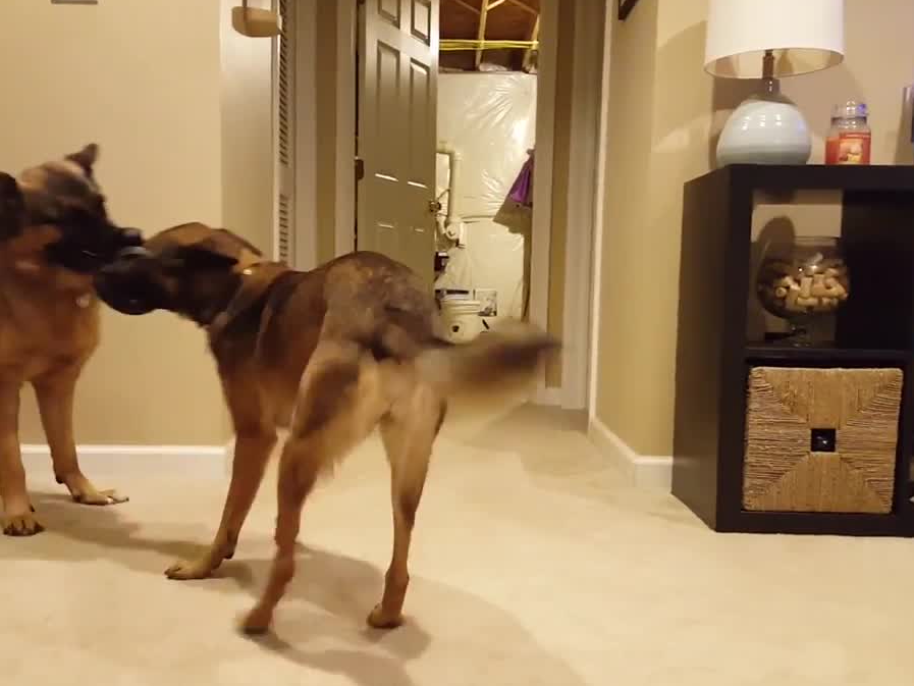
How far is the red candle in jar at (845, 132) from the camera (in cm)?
196.1
